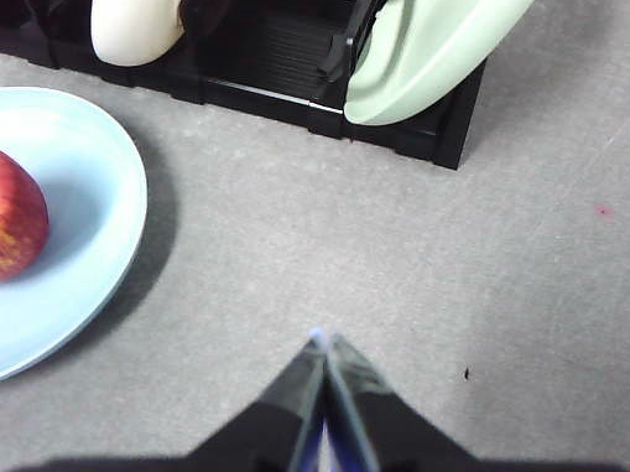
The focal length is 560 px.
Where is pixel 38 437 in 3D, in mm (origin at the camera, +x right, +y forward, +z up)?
(-141, 289, -103)

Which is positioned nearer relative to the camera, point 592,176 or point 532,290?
point 532,290

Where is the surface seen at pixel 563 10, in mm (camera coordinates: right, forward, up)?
(185, 415, 168)

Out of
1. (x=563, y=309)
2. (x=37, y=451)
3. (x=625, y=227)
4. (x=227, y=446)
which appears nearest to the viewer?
(x=227, y=446)

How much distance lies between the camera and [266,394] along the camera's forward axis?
99mm

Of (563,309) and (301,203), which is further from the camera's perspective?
(301,203)

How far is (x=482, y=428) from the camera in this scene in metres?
0.279

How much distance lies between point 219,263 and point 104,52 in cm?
13.5

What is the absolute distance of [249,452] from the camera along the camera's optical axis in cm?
7.9

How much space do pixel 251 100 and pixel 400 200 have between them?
12.0 centimetres

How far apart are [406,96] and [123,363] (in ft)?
0.670

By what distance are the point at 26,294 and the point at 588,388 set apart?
1.019 feet

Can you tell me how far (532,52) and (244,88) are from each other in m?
0.206

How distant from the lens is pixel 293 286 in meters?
0.322

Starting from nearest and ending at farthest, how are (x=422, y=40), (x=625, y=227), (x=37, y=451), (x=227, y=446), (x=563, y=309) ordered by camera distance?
(x=227, y=446) → (x=37, y=451) → (x=563, y=309) → (x=625, y=227) → (x=422, y=40)

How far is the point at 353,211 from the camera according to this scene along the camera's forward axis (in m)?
0.344

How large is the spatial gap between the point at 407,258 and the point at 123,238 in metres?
0.168

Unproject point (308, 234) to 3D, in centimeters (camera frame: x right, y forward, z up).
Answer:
(-0.4, 33.8, 0.1)

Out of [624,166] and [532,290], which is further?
[624,166]

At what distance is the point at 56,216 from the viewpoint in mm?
346

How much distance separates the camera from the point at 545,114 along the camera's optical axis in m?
0.371

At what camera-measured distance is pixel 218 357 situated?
30.5 cm

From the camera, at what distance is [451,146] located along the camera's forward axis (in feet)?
1.114
